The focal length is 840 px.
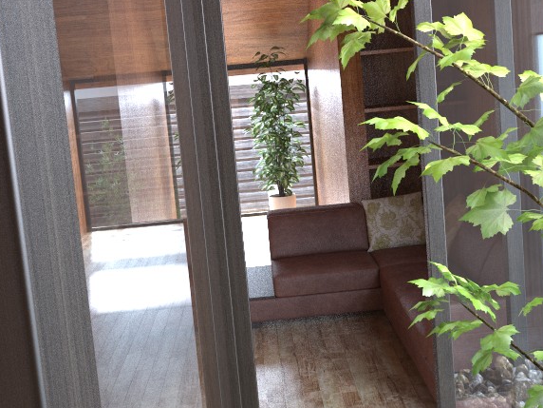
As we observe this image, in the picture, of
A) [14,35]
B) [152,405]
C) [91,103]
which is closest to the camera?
[14,35]

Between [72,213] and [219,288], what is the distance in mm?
1993

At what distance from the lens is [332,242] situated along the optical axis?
5.25 metres

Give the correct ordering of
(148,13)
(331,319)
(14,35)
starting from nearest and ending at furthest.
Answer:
(14,35) < (148,13) < (331,319)

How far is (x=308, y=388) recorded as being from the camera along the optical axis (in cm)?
392

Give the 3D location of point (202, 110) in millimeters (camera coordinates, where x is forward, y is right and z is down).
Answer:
(2154, -176, -238)

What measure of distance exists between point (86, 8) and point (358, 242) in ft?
15.2

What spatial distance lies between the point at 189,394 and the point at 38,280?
105 centimetres

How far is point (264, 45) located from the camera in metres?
8.16

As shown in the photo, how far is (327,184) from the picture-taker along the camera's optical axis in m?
7.27

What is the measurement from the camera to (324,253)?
5258 millimetres

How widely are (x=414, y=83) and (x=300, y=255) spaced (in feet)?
5.26

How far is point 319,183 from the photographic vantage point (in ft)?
27.1

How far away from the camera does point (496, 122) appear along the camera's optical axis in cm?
225

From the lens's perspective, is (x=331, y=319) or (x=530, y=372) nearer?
(x=530, y=372)

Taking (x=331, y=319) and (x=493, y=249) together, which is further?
(x=331, y=319)

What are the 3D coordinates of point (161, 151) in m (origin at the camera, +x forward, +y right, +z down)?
(1.13, -0.15, -0.07)

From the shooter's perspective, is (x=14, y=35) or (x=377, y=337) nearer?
(x=14, y=35)

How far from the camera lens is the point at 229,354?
2.26 metres

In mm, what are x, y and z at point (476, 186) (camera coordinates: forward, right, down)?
(2280, 558, -47)

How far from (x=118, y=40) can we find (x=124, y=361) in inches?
12.5

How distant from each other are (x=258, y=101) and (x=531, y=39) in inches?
224

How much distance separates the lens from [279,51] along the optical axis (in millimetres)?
7971
